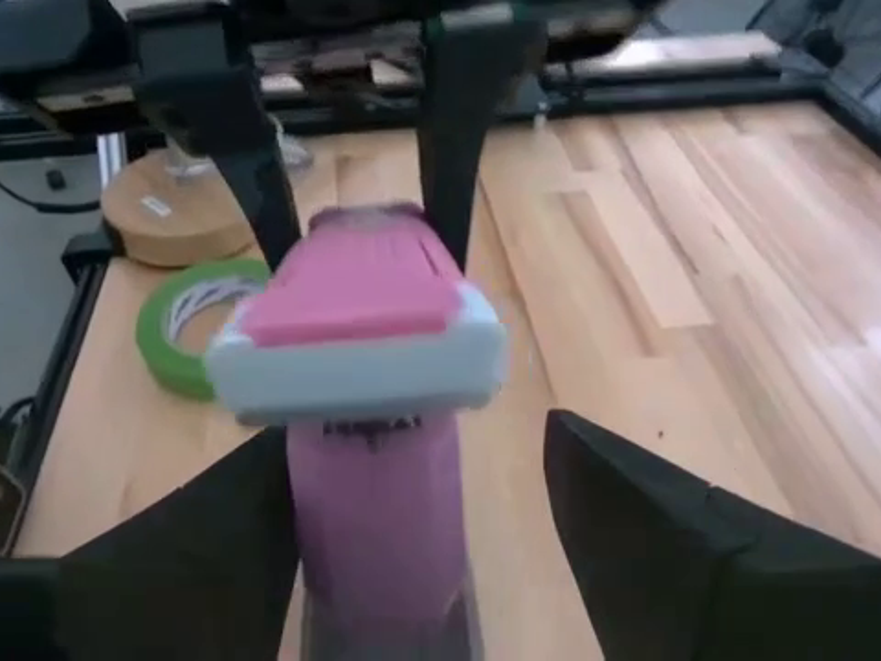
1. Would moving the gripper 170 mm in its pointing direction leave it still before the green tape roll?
yep
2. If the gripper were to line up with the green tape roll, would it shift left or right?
Left, I think.
